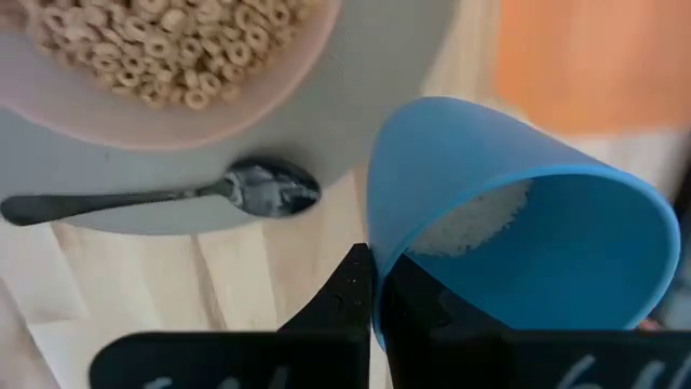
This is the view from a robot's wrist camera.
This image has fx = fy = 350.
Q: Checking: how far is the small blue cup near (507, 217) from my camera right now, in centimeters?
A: about 15.2 centimeters
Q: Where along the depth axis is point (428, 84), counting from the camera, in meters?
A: about 0.229 meters
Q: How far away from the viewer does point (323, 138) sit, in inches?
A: about 9.1 inches
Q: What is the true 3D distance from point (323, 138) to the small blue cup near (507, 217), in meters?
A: about 0.126 meters
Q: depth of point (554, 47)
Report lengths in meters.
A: about 0.231 meters
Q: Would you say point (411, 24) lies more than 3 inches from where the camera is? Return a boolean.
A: true
